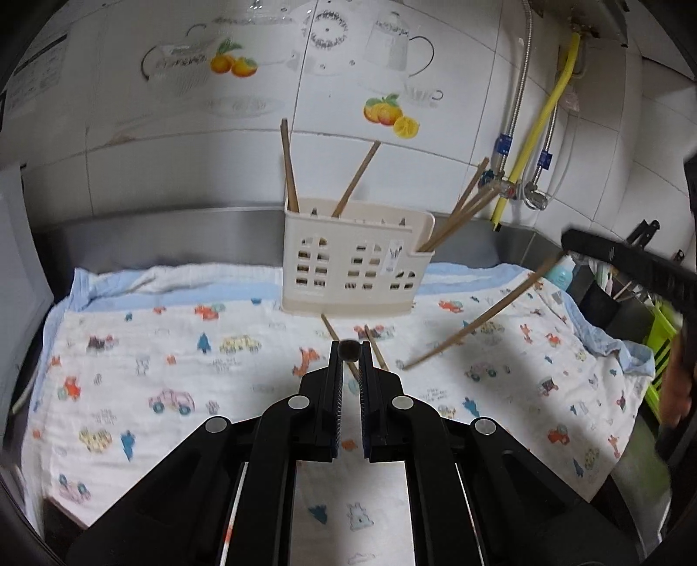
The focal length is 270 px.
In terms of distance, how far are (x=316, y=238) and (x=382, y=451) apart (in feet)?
0.831

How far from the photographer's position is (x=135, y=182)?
27.6 cm

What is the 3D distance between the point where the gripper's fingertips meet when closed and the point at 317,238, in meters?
0.188

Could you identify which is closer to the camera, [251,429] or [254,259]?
[251,429]

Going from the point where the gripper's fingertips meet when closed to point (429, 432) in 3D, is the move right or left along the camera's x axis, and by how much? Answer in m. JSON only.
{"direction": "right", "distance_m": 0.022}

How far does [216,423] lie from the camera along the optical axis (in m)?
0.066

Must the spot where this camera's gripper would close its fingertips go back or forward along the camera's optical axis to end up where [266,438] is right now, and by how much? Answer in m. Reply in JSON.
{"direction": "back", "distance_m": 0.068}

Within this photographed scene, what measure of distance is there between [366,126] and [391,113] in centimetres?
4.6

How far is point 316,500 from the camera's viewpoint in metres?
0.170

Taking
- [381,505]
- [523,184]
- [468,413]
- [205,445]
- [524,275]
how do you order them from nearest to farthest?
[205,445], [381,505], [468,413], [523,184], [524,275]

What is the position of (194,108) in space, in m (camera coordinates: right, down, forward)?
(-0.210, -0.231, 0.256)

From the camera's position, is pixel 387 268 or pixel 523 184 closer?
pixel 387 268

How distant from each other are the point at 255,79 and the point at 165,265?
300 mm

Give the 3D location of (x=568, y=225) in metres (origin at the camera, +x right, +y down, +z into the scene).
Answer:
(0.564, -0.147, 0.519)

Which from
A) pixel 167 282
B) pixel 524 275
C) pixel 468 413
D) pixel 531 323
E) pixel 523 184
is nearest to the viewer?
pixel 468 413

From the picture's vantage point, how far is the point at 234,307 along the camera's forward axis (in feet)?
1.124

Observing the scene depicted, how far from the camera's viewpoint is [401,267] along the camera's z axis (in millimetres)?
340

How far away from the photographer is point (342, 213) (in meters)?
0.343

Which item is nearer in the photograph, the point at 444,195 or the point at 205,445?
the point at 205,445

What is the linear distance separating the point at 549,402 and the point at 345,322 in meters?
0.328

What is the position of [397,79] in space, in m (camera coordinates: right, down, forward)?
(0.069, -0.306, 0.318)

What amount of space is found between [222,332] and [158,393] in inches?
4.56

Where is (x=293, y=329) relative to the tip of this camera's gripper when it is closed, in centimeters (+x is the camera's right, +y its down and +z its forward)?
(-7.3, 2.6, 20.2)

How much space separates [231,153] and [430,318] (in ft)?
1.252

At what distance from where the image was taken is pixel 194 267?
0.342 m

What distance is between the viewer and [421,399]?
0.277 meters

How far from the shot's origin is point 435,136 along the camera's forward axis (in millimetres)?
395
